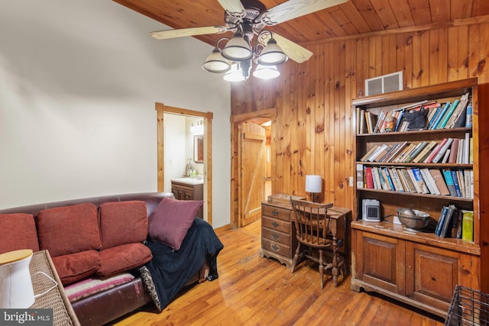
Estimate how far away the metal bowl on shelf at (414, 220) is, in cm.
211.9
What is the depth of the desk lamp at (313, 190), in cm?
285.7
